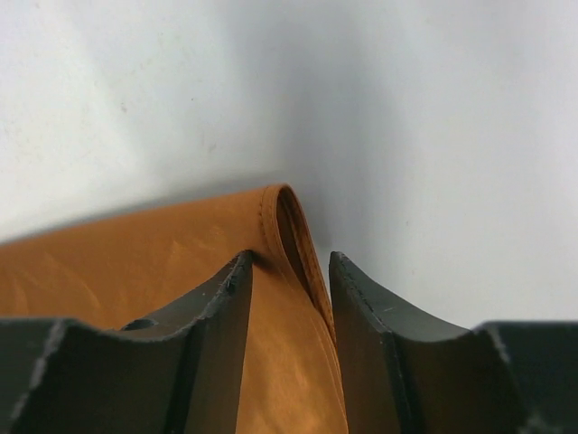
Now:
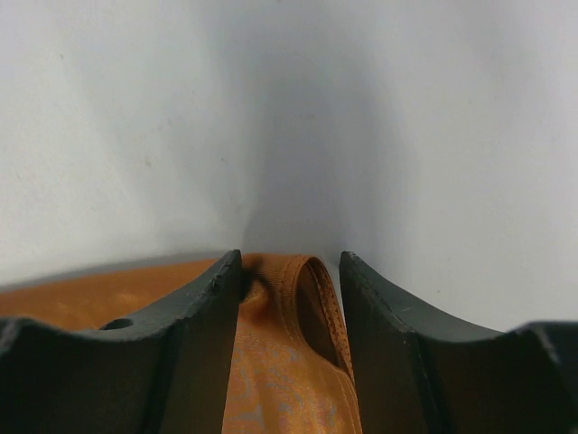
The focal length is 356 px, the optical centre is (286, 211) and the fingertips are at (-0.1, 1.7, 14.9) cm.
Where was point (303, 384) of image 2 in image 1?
[286, 331]
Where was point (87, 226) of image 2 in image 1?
[71, 176]
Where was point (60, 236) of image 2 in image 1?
[47, 188]
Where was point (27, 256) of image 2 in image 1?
[18, 210]
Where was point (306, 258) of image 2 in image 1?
[278, 187]
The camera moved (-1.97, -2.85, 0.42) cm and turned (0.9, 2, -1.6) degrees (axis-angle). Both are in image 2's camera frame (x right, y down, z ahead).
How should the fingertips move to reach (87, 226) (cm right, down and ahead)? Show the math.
Same point in image 1: (71, 176)
Lens distortion: small
Without the rotation = (71, 176) rotated by (-0.9, -2, 1.6) degrees = (55, 175)
Shift in y = 175 − 226 = -51 px
Pixels from centre = 175 − 211 = -36 px
Depth = (focal length × move down − pixels from centre × move ahead) / shift = (356 × (-2.85) − (-36) × 0.42) / (-51) = (-1014.6 − (-15.12)) / (-51) = -999.48 / (-51) = 19.6 cm
Right of the camera = (x − centre x) × depth / focal length = (87 − 286) × 19.6 / 356 = -11.0 cm
Down from the camera = (y − centre y) × depth / focal length = (226 − 211) × 19.6 / 356 = 0.8 cm
From the fingertips = (right, down, depth) − fingertips = (-11.0, 0.8, 19.6) − (-0.1, 1.7, 14.9) = (-10.9, -0.9, 4.7) cm
Is that point where the fingertips would close? no
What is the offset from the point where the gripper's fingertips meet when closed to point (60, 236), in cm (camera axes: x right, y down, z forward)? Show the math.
Same point in image 1: (47, 188)
Lens distortion: small
Without the rotation = (47, 188) rotated by (-0.9, -2, 1.6) degrees = (29, 186)
Shift in y = 186 − 236 = -50 px
Pixels from centre = 186 − 211 = -25 px
Depth = (focal length × move down − pixels from centre × move ahead) / shift = (356 × (-2.85) − (-25) × 0.42) / (-50) = (-1014.6 − (-10.5)) / (-50) = -1004.1 / (-50) = 20.1 cm
Right of the camera = (x − centre x) × depth / focal length = (60 − 286) × 20.1 / 356 = -12.8 cm
Down from the camera = (y − centre y) × depth / focal length = (236 − 211) × 20.1 / 356 = 1.4 cm
From the fingertips = (right, down, depth) − fingertips = (-12.8, 1.4, 20.1) − (-0.1, 1.7, 14.9) = (-12.7, -0.3, 5.2) cm
Is that point where the fingertips would close? no
